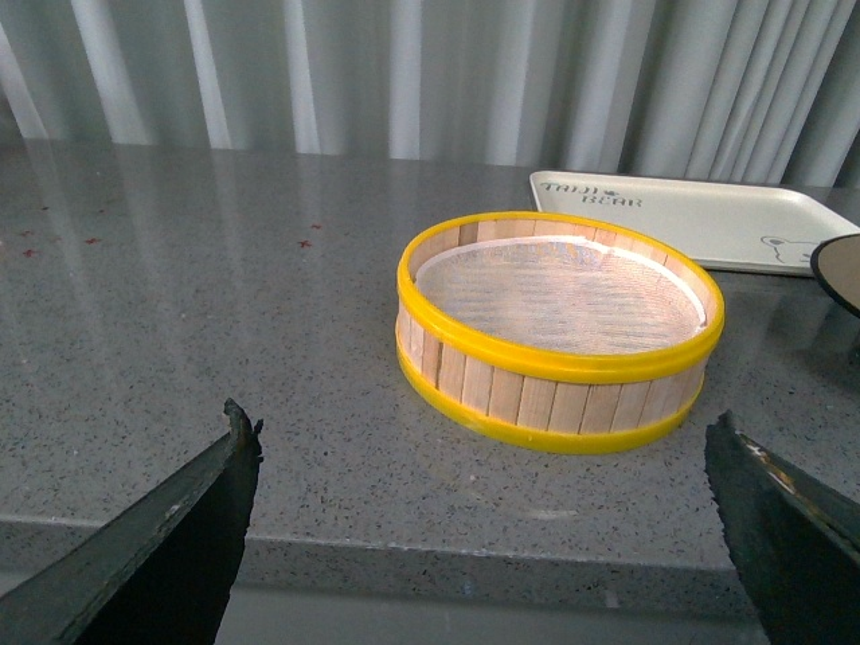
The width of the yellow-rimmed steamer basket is 19.3 centimetres.
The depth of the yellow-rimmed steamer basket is 29.8 centimetres.
